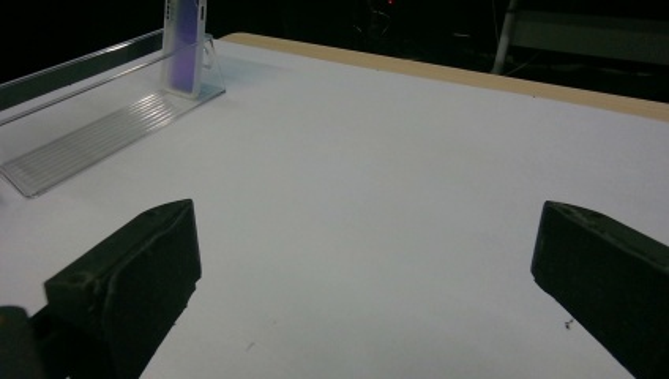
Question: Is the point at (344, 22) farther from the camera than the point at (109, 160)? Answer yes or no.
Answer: yes

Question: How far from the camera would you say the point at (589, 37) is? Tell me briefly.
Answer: Somewhere near 1.377m.

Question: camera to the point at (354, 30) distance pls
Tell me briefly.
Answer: 1.737m or so.

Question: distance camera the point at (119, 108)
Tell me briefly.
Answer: 0.449m or so.

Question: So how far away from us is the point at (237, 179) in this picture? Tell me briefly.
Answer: 0.321m or so.

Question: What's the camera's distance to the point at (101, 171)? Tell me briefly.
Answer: Close to 0.348m.

